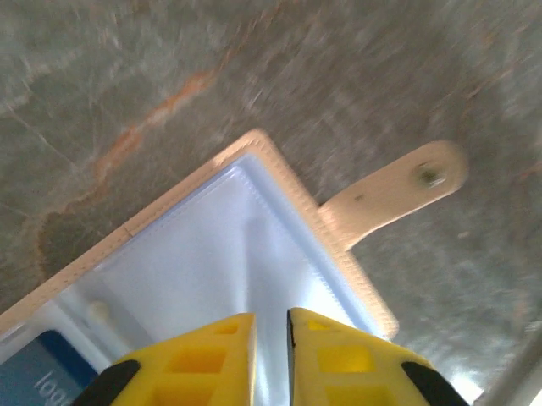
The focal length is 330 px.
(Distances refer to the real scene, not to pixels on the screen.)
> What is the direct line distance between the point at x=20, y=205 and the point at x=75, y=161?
around 19 millimeters
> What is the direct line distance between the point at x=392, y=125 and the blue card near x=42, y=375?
around 164 millimeters
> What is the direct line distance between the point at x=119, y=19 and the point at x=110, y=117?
around 34 millimeters
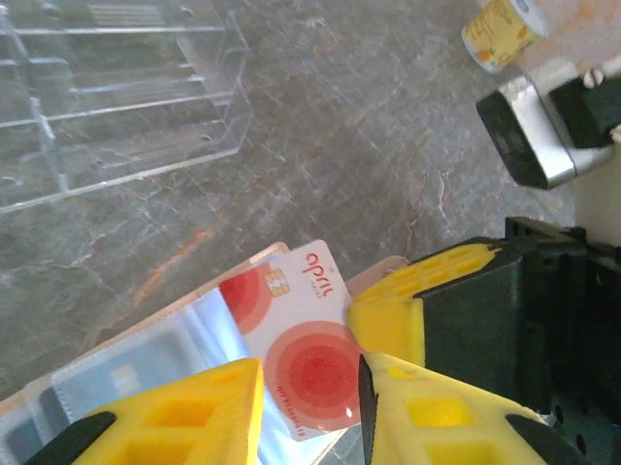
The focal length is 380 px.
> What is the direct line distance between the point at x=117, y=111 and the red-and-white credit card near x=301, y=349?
around 157 millimeters
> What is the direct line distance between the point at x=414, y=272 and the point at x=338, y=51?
around 236 millimeters
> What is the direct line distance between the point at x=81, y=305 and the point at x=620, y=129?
around 209 millimeters
